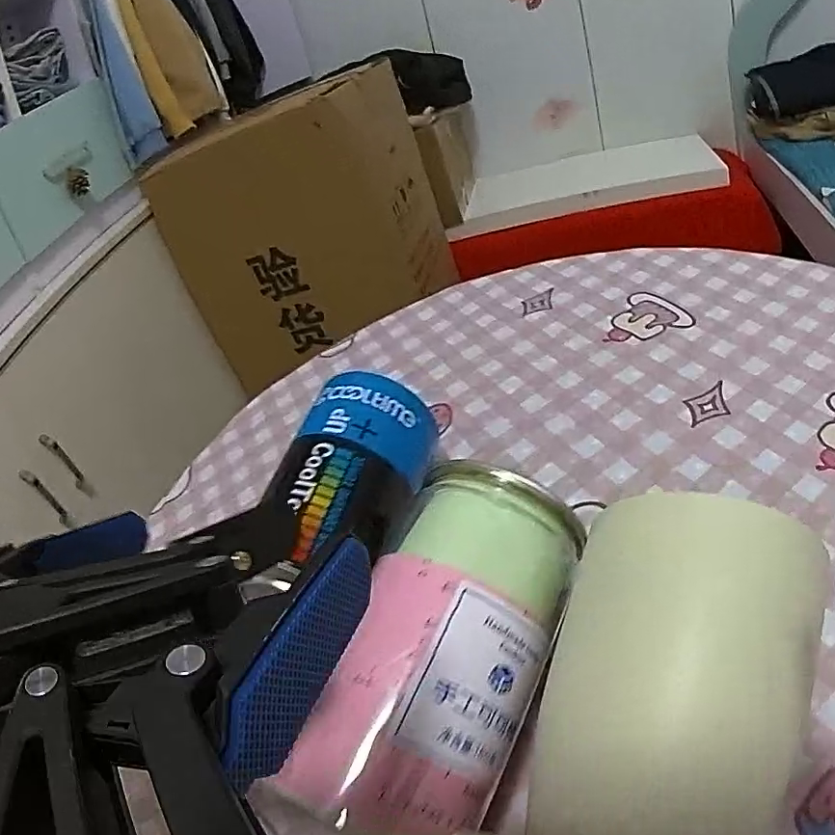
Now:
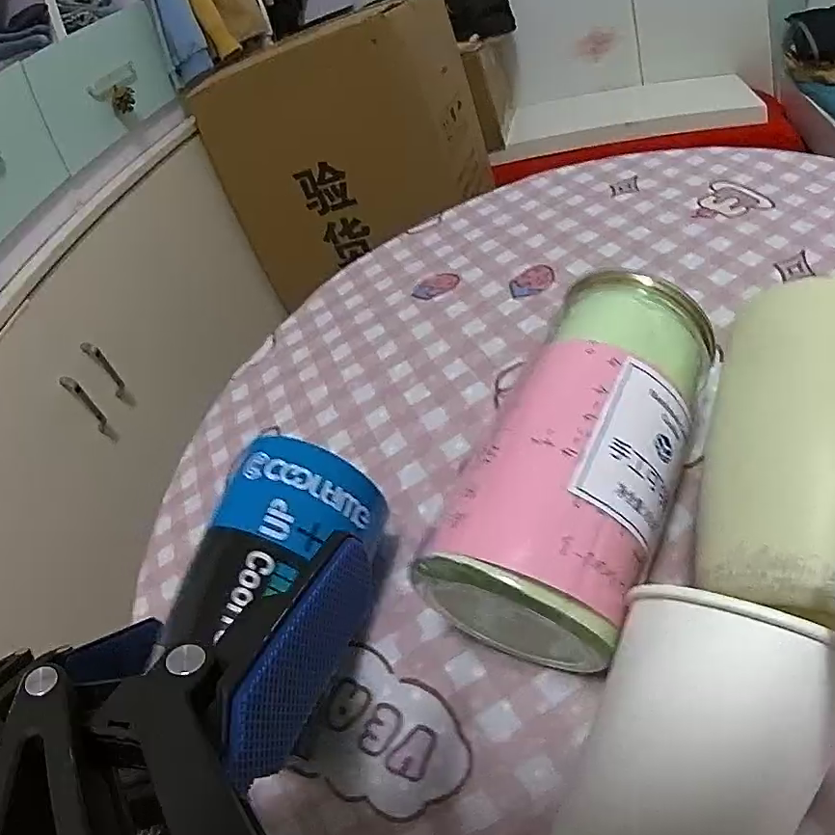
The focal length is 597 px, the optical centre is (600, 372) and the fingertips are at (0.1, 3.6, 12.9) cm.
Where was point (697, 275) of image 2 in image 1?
[600, 417]
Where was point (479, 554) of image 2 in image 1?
[304, 794]
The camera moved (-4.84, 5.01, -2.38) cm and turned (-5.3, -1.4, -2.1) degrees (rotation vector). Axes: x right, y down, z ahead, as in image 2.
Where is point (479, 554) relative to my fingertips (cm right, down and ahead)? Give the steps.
Same point in image 1: (304, 794)
Lens distortion: too large to triangulate
Estimated depth ≈ 14.9 cm
Right of the camera ≈ -3.2 cm
Down from the camera ≈ 4.8 cm
Offset = (right, down, depth) − fingertips = (-3.2, 4.8, 14.9) − (0.1, 3.6, 12.9) = (-3.3, 1.2, 2.0) cm
Is that point where the fingertips would close? no
